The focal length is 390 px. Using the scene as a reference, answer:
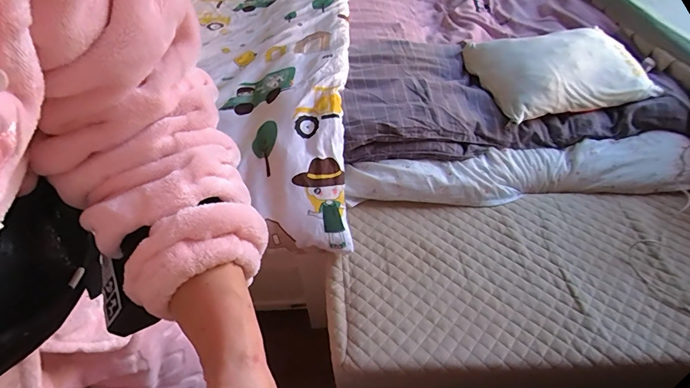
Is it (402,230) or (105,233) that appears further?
(402,230)

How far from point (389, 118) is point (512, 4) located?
0.76 metres

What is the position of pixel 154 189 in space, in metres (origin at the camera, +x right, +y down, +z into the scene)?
(-0.119, -0.003, 0.241)

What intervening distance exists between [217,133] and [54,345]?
0.29 meters

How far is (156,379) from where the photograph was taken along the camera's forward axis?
55.9 centimetres

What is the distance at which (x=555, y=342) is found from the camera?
63.8cm

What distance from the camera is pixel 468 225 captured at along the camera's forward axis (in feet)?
2.65

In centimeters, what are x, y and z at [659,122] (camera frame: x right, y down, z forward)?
(69.4, -15.8, 84.9)

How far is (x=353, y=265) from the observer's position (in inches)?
29.64

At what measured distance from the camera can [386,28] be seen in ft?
3.72

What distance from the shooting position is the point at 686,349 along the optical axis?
624mm

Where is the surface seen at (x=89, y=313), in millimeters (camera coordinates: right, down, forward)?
(-267, 125, 403)

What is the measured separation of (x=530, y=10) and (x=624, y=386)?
109.9cm

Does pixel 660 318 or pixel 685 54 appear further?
pixel 685 54

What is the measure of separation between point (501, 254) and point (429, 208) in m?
0.17

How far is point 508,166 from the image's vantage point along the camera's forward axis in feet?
2.80

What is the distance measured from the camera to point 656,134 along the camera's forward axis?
85.4 centimetres

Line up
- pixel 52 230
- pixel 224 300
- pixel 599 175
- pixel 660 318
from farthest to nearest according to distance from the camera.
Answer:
pixel 599 175 → pixel 660 318 → pixel 52 230 → pixel 224 300

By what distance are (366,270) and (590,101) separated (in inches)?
25.23

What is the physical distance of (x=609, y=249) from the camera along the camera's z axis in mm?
753

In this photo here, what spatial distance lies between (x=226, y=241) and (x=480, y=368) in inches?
21.36

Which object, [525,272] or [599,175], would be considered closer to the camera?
[525,272]

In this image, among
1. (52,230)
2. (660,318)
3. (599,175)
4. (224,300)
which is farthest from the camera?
(599,175)
